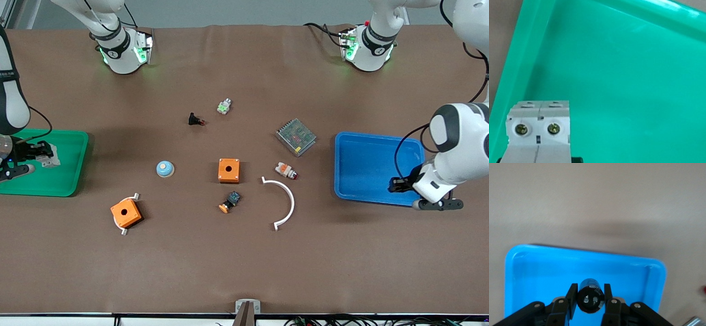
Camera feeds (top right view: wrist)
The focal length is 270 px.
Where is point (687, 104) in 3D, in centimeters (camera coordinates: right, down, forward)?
(9.2, 2.4, 29.2)

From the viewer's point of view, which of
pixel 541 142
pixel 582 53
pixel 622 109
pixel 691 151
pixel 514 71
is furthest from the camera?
pixel 691 151

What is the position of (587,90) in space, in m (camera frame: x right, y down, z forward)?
(-0.011, 0.009, 0.281)

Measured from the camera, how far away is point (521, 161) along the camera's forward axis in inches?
5.23

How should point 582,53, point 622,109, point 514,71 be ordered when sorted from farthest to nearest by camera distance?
point 622,109 > point 582,53 > point 514,71

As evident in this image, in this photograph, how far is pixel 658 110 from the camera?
0.293 meters

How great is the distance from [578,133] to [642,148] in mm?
74

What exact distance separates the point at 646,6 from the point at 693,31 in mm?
50

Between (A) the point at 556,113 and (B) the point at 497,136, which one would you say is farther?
(B) the point at 497,136

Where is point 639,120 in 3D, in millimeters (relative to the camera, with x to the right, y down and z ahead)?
(44, 42, 297)

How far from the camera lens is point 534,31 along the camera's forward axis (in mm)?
239

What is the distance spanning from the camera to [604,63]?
0.272m

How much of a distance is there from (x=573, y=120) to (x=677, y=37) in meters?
0.136

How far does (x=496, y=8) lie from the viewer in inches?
9.78

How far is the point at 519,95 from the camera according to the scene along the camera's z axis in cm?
27.1

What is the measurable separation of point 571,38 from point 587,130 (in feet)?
0.344

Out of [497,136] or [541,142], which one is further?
[497,136]

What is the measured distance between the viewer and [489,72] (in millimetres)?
272

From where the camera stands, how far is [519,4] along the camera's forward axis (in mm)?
249

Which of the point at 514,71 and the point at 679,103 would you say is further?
the point at 679,103

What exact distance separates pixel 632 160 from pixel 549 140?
0.614ft

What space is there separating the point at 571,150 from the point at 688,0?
0.199 m

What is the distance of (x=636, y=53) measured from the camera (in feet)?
0.885
